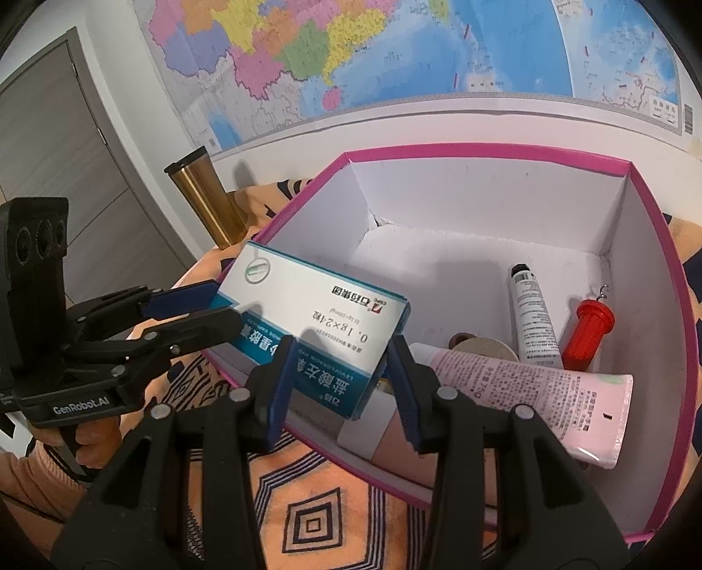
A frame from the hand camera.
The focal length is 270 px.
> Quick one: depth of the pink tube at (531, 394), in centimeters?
The distance from the camera to the pink tube at (531, 394) is 10.0cm.
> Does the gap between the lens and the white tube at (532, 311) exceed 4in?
yes
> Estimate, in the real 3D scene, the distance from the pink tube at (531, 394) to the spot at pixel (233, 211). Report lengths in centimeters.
Measured in 3D, the distance from the pink tube at (531, 394) to the spot at pixel (233, 211) is 51.2cm.
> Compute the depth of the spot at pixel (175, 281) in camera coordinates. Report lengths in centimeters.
The spot at pixel (175, 281) sits 131.0cm from the camera.
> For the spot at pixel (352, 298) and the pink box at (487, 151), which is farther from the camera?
When the spot at pixel (352, 298) and the pink box at (487, 151) are compared by camera distance, the farther is the pink box at (487, 151).
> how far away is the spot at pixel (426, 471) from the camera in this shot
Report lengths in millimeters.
The camera sees the spot at pixel (426, 471) at a depth of 108mm.
